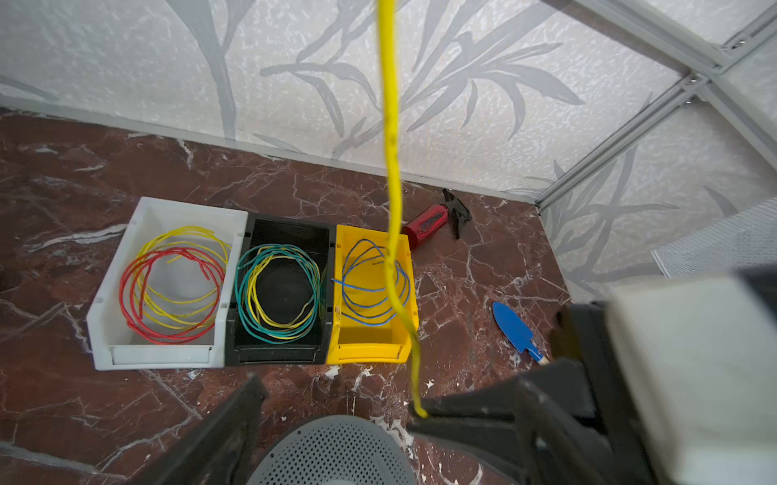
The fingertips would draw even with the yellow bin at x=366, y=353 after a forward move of 219 mm.
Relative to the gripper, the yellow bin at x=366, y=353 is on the left.
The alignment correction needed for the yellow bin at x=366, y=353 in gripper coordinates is 26 mm left and 219 mm down.
